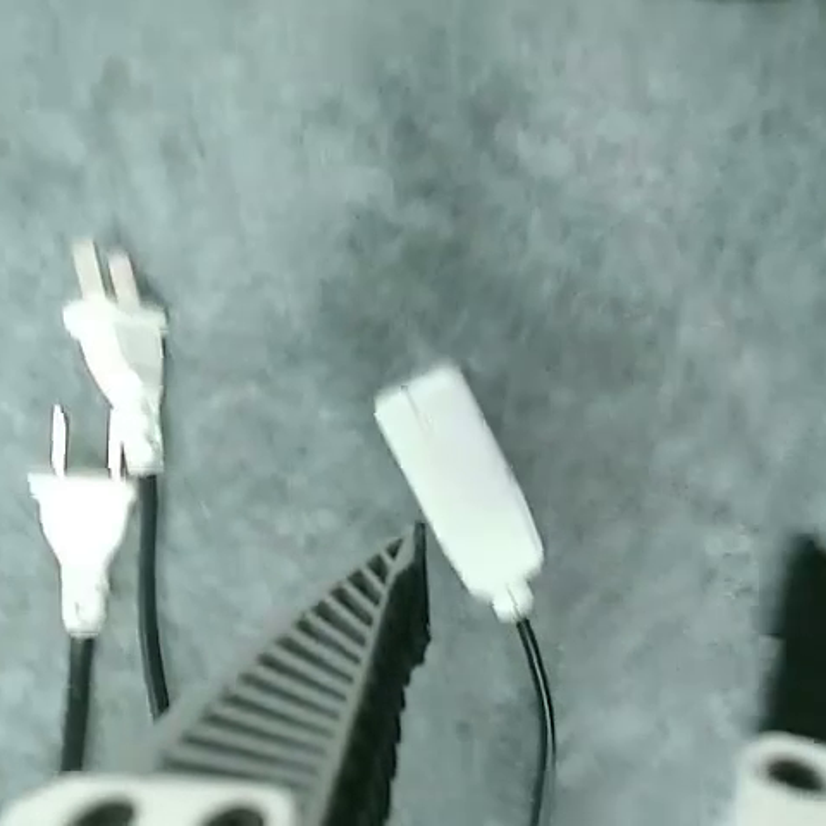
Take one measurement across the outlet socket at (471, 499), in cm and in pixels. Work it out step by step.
True span ≈ 6.0 cm
Edge pixels: (410, 380), (529, 611)
Apparent span = sqrt((529 - 410)^2 + (611 - 380)^2) = 260 px
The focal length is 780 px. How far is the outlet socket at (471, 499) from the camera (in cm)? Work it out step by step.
Distance = focal length * true span / apparent span = 780 * 6.0 / 260 = 18.0 cm
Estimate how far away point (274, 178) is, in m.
0.171
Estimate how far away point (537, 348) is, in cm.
17.5
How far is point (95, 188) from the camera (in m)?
0.170
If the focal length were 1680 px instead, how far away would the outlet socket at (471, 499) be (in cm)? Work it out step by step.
Distance = focal length * true span / apparent span = 1680 * 6.0 / 260 = 38.8 cm
